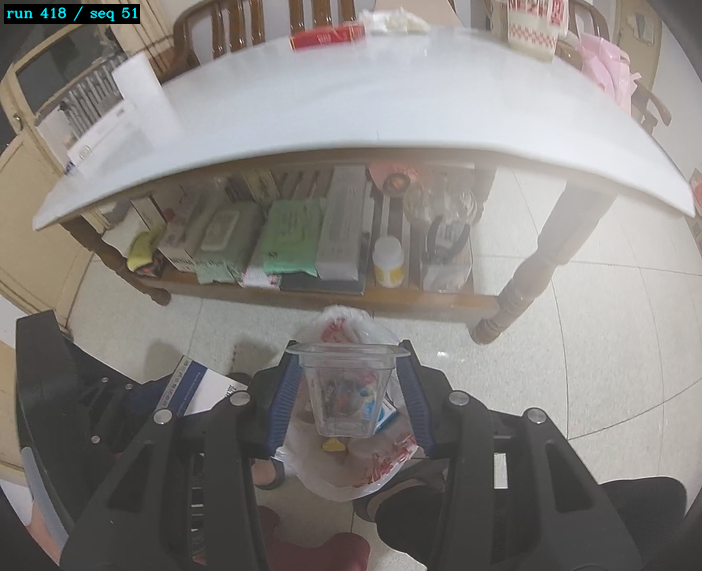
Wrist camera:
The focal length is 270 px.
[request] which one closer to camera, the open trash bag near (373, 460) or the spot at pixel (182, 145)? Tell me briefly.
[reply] The spot at pixel (182, 145).
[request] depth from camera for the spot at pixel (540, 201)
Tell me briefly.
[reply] Approximately 0.727 m.
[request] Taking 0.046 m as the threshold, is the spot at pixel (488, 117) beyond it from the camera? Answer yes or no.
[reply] yes
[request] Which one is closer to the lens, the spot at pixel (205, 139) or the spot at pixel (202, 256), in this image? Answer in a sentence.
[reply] The spot at pixel (205, 139) is in front.
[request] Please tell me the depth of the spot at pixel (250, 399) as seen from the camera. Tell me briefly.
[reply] About 0.072 m from the camera.
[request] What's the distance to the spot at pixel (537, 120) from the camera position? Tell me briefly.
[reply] Estimated at 0.111 m.
